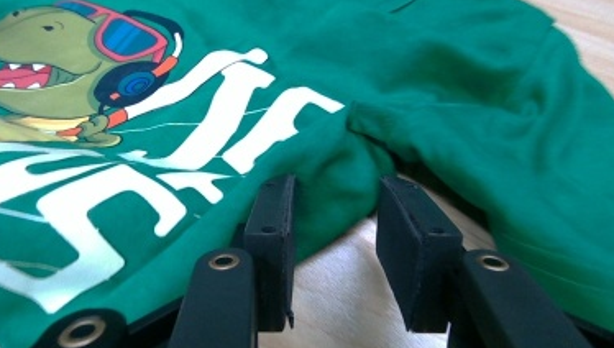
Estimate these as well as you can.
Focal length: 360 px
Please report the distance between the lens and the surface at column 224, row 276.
The depth is 6.2 centimetres.

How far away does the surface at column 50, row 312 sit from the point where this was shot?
It's about 8.3 centimetres away.

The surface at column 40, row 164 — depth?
11.0 centimetres.

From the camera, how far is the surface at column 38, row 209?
The surface at column 38, row 209 sits about 8.8 centimetres away.

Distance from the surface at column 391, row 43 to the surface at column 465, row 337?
Roughly 12.1 centimetres.

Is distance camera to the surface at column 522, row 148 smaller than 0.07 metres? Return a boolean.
False

